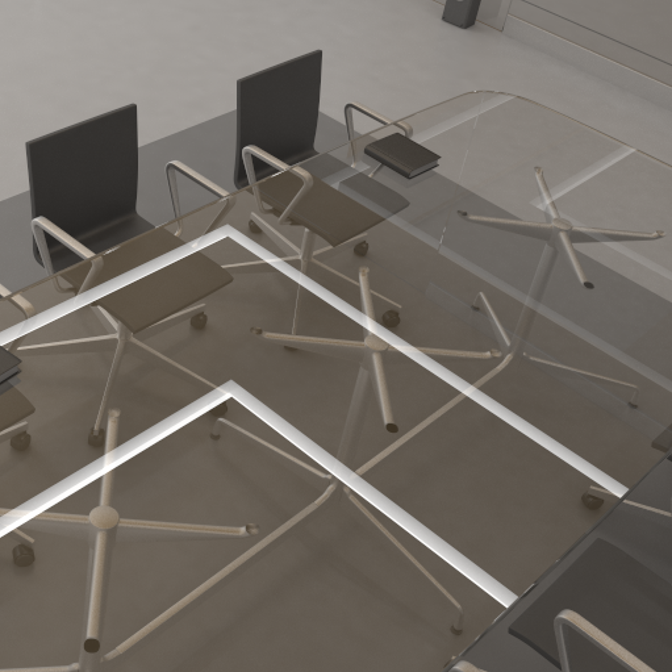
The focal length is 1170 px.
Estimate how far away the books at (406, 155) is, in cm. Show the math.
Endpoints: (363, 148), (440, 157)
True span ≈ 24.0 cm
Apparent span = √((440 − 363)² + (157 − 148)²) = 78 px
Depth = focal length × true span ÷ apparent span = 1170 × 24.0 ÷ 78 = 360.0 cm
